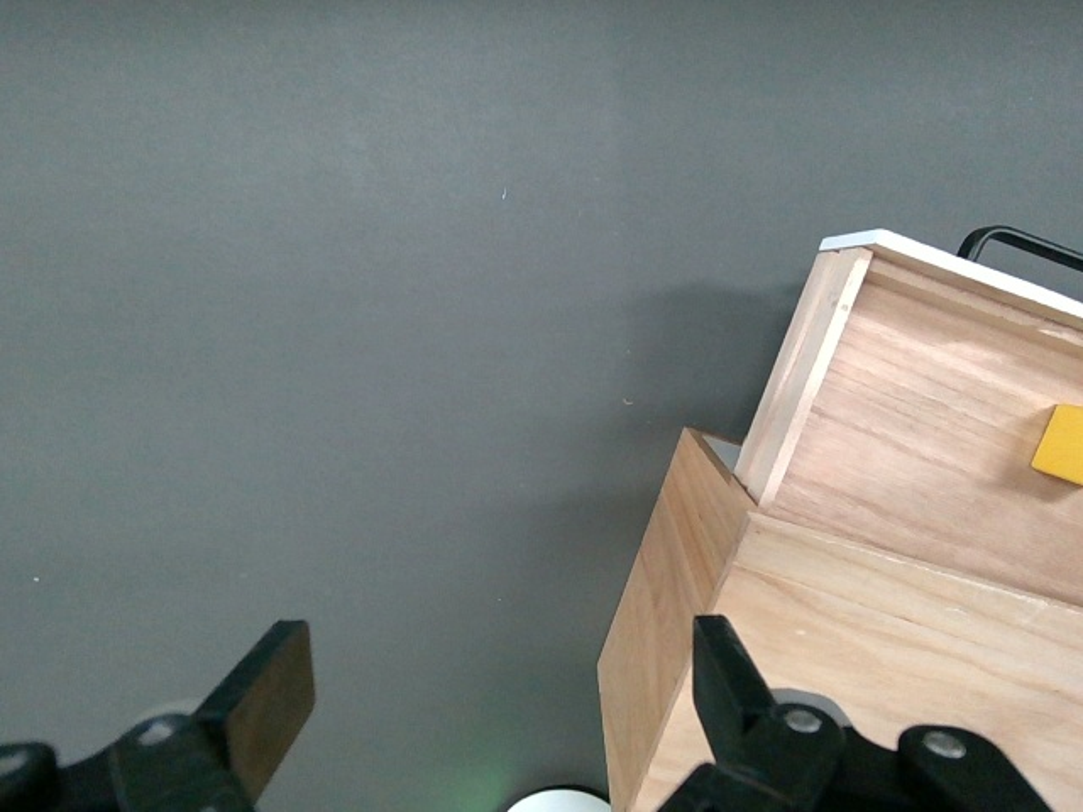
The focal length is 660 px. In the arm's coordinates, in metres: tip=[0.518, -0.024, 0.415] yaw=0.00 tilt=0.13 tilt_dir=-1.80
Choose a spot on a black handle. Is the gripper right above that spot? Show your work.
Black handle: pixel (1006, 235)
Going straight down, the gripper lands at: (549, 380)
Gap right in the image ~ 0.303 m
Gap up in the image ~ 0.114 m
Image right, in the arm's axes = (cos(yaw), sin(yaw)) = (cos(0.00), sin(0.00)) = (1.000, 0.000)
Image up, in the arm's axes = (-sin(yaw), cos(yaw)) = (0.000, 1.000)
Move = gap right * image right + gap up * image up = 0.303 * (1.000, 0.000) + 0.114 * (0.000, 1.000) = (0.303, 0.114) m
Target = tip + move = (0.518, -0.024) + (0.303, 0.114) = (0.821, 0.090) m
Distance to move = sqrt(0.303**2 + 0.114**2) = 0.324 m
Lined up (within 0.02 m)? 0.324 >= 0.02, so no
